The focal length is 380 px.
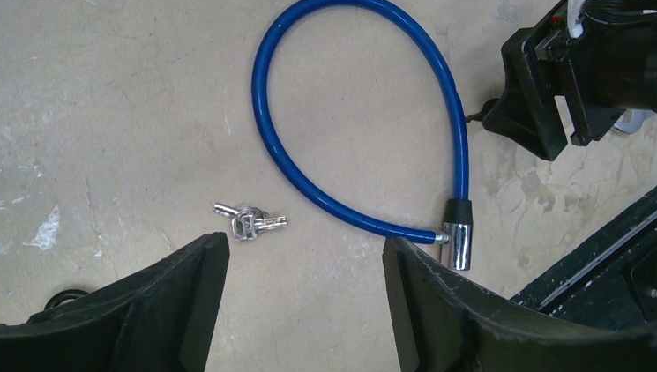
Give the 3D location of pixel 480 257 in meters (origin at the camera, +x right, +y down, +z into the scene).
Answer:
(0.142, 0.067, 0.357)

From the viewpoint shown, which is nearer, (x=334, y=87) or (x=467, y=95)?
(x=334, y=87)

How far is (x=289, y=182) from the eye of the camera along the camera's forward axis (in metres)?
0.300

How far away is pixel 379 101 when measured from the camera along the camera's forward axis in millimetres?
323

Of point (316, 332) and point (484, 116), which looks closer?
point (316, 332)

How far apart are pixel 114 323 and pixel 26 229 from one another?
0.239 metres

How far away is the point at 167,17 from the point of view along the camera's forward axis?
0.888 ft

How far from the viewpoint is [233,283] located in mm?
288

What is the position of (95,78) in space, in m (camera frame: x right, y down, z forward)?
(-0.161, -0.074, 0.257)

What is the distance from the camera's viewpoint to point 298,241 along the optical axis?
30.3 centimetres

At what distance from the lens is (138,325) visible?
0.078 metres

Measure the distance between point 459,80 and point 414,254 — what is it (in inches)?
10.83

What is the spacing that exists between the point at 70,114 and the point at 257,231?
15.2cm

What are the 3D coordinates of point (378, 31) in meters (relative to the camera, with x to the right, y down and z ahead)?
(0.043, -0.132, 0.321)

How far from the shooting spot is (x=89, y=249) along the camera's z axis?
258mm

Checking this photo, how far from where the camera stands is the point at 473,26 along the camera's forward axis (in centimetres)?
35.0

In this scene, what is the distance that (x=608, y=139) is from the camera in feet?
1.331

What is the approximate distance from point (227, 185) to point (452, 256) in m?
0.195

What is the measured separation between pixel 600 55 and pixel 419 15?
0.152m

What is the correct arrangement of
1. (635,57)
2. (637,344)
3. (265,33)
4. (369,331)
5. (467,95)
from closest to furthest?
1. (637,344)
2. (635,57)
3. (265,33)
4. (369,331)
5. (467,95)

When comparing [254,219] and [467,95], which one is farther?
[467,95]

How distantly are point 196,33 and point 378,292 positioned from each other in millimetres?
252

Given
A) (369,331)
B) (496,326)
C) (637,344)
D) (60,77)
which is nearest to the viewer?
(637,344)
